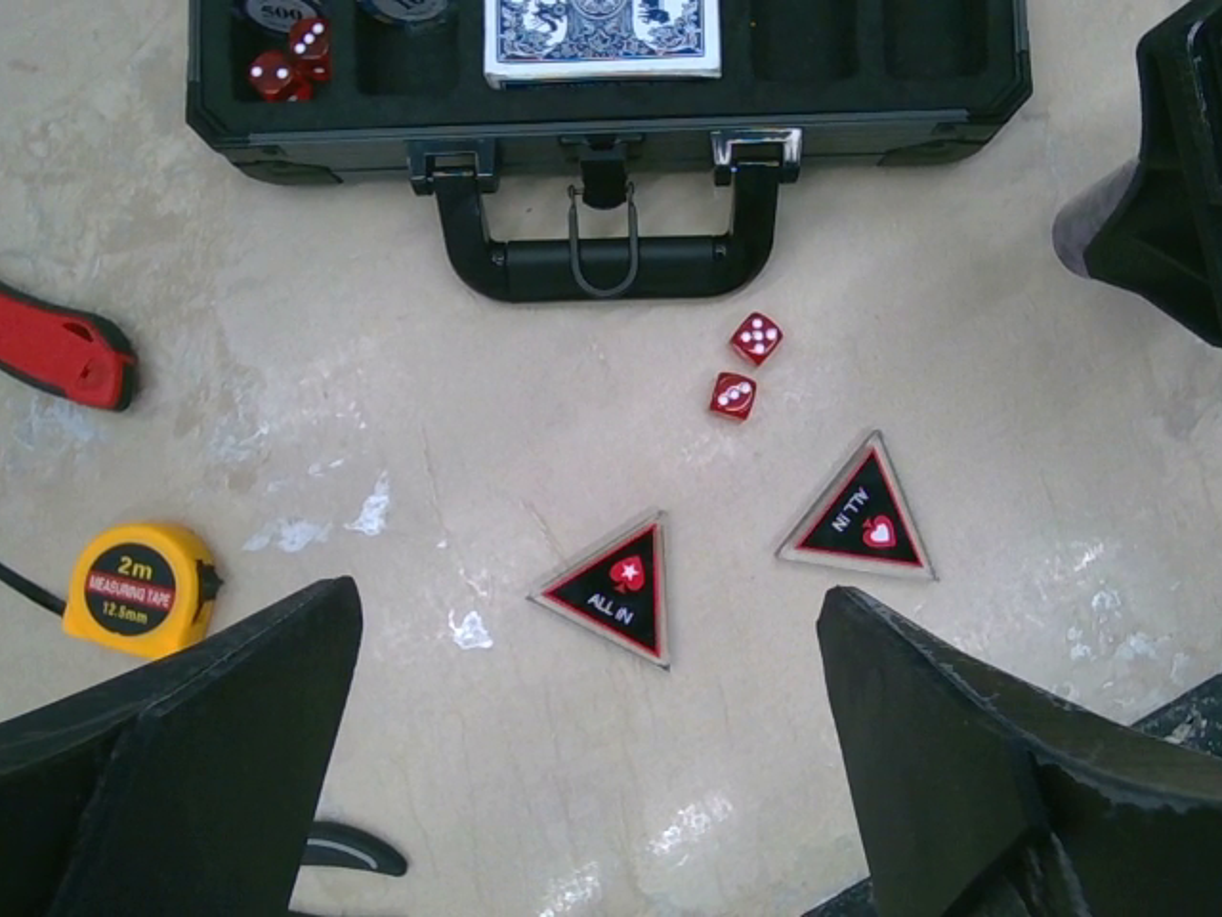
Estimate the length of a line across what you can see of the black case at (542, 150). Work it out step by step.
True span: about 31.4 cm
Opposite edges: (216, 150), (976, 150)
Apparent span = 976 - 216 = 760 px
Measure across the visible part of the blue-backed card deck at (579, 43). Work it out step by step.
True span: about 9.0 cm
Opposite edges: (485, 43), (718, 43)
Apparent span = 718 - 485 = 233 px
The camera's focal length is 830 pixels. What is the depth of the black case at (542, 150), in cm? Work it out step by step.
Depth = focal length * true span / apparent span = 830 * 31.4 / 760 = 34.3 cm
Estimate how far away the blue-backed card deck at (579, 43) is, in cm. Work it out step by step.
Depth = focal length * true span / apparent span = 830 * 9.0 / 233 = 32.1 cm
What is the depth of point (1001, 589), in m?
0.364
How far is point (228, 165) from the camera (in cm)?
37.9
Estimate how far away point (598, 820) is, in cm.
36.5
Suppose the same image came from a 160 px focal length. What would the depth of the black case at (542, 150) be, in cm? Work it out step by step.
Depth = focal length * true span / apparent span = 160 * 31.4 / 760 = 6.6 cm
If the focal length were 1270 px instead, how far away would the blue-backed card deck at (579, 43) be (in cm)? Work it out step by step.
Depth = focal length * true span / apparent span = 1270 * 9.0 / 233 = 49.1 cm
